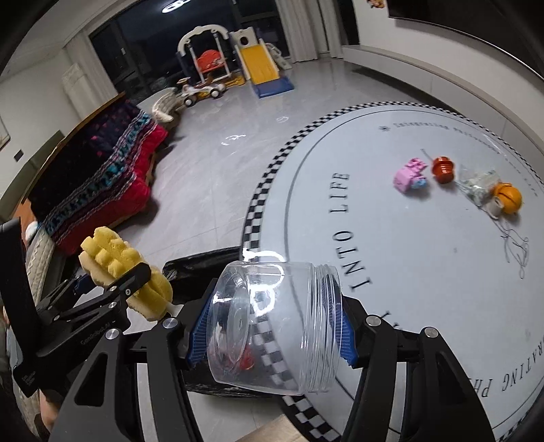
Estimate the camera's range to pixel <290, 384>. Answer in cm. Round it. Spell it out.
eight centimetres
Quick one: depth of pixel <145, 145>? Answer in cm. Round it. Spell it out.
one hundred twenty-three centimetres
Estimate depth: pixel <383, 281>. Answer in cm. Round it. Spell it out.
twenty centimetres
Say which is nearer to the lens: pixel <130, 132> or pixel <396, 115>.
pixel <396, 115>
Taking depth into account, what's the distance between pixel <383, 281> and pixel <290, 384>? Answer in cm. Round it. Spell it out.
sixteen centimetres
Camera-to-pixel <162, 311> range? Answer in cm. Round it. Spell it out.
sixteen centimetres
